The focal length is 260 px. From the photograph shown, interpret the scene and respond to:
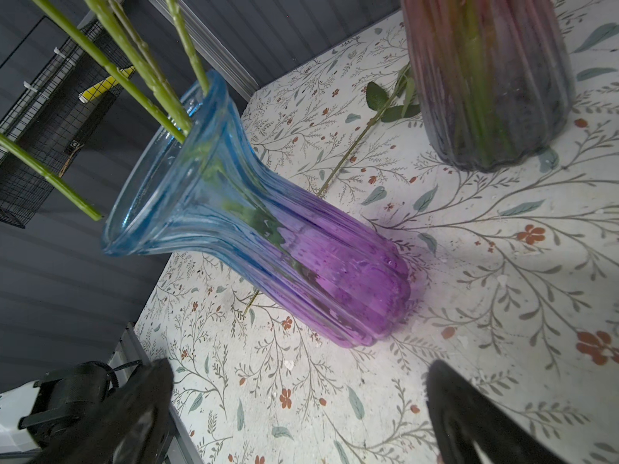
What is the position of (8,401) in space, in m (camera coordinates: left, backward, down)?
(0.387, -0.322, 0.204)

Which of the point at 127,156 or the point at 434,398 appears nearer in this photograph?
the point at 434,398

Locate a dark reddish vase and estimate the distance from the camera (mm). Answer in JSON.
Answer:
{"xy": [491, 80], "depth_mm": 179}

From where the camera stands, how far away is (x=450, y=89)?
19.1cm

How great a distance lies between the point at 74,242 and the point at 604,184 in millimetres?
840

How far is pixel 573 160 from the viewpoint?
209mm

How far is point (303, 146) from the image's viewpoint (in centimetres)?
47.4

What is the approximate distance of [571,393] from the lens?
0.162 meters

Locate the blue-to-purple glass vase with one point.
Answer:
[262,241]

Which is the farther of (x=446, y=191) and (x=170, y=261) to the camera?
(x=170, y=261)

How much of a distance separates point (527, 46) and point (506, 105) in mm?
33

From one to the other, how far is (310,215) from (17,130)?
2.220ft

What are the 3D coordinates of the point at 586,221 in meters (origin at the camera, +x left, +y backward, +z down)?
(-0.192, -0.190, -0.007)

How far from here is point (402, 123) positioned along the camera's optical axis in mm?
340

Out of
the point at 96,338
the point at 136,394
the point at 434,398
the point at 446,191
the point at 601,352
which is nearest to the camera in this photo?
the point at 136,394

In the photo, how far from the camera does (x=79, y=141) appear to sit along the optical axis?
457 mm

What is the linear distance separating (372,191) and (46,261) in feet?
2.280

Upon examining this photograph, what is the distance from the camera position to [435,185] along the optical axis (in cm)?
27.5

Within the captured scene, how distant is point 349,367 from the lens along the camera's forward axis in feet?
0.824
